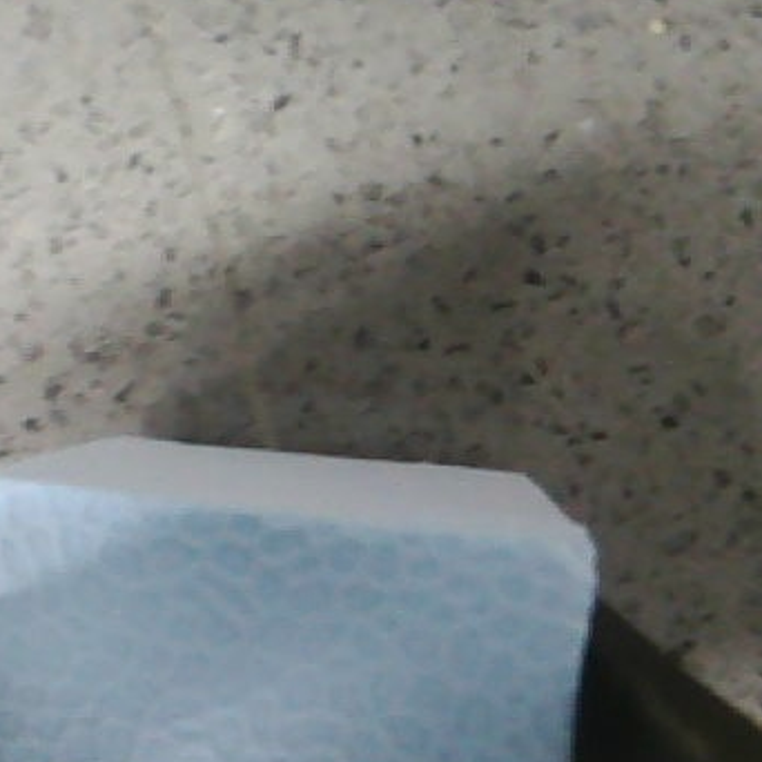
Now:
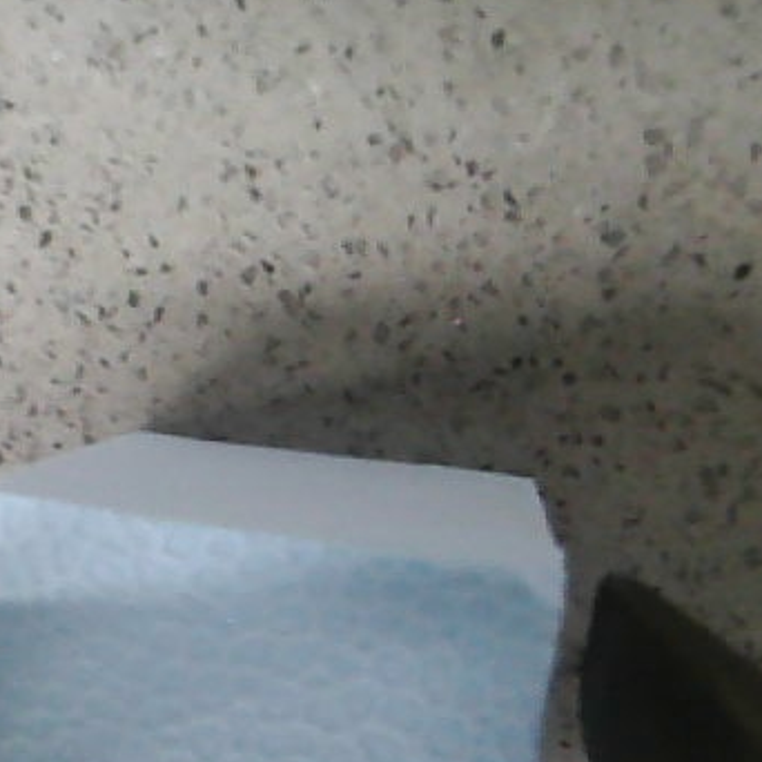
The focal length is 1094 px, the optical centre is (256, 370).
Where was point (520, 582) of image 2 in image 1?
moved
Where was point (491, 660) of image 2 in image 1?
moved
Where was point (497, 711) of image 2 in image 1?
moved
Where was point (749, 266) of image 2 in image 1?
out of view
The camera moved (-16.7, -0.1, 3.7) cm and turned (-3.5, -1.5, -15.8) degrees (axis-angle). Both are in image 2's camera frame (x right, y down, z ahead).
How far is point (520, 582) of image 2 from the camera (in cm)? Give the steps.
In image 1: it moved, so can't triangulate
Depth by eye ≈ 9.6 cm
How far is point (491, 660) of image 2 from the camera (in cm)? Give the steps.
In image 1: it moved, so can't triangulate
Depth by eye ≈ 9.7 cm
